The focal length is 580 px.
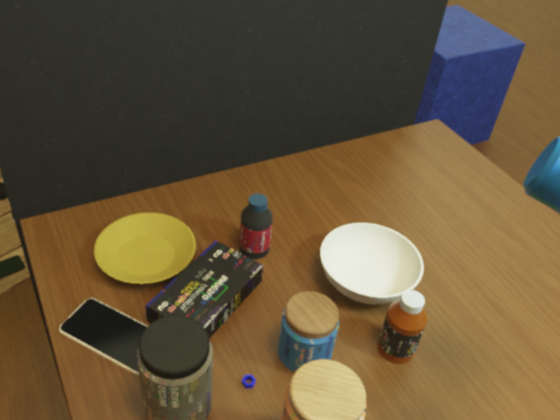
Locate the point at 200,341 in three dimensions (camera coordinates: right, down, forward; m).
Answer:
(-0.092, 0.152, 0.668)

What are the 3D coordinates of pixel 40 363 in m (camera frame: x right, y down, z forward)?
(-0.718, 0.459, 1.718)

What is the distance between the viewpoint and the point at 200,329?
0.68 metres

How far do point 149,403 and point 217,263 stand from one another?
26.6 centimetres

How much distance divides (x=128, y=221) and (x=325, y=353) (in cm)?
41.1

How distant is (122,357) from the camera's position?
2.599ft

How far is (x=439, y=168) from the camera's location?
47.48 inches

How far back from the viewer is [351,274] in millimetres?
955

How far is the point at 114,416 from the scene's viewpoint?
736mm

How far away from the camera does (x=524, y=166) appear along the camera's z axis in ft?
8.91

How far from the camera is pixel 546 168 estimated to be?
0.55 m

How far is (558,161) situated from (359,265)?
0.46m

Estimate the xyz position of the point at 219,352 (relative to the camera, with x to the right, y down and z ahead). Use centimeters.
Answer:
(-8.6, 20.2, 82.3)

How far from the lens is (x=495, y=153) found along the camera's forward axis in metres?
2.77

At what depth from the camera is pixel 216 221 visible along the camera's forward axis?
102.7 cm
